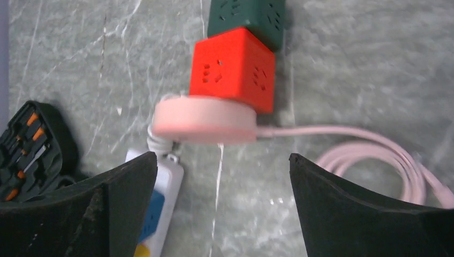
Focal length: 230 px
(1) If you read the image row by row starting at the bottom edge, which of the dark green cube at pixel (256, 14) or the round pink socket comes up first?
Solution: the round pink socket
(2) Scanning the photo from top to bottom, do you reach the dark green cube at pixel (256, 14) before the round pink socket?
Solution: yes
